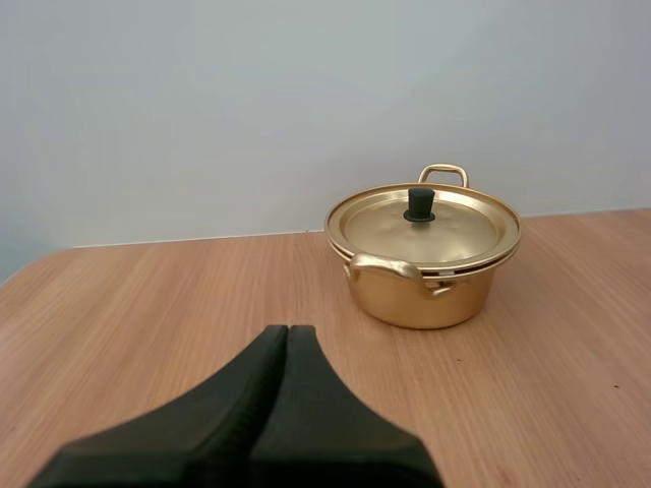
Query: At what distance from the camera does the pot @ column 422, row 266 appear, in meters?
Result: approximately 0.288m
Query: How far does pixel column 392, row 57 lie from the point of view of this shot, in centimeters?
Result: approximately 41.3cm
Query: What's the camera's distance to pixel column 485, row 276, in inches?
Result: approximately 12.5in
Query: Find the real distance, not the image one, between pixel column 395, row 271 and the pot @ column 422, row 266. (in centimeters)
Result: approximately 2.1cm
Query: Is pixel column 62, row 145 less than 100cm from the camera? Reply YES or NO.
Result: YES
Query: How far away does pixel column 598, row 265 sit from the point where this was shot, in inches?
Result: approximately 16.1in
